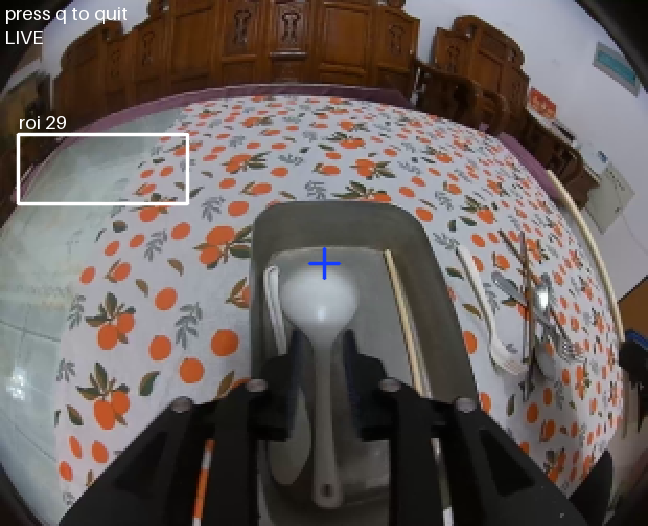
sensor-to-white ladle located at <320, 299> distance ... 16.2 cm
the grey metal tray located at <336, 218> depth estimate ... 19.2 cm
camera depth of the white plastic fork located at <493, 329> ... 19.1 cm
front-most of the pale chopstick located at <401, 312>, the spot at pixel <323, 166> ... The pale chopstick located at <401, 312>
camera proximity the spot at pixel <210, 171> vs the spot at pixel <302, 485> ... The spot at pixel <302, 485>
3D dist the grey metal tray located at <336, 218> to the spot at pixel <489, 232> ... 22.1 cm
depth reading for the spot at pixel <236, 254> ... 20.7 cm
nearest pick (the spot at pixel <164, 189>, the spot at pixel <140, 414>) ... The spot at pixel <140, 414>
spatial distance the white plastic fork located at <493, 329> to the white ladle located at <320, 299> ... 16.9 cm
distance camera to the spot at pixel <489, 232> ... 27.0 cm
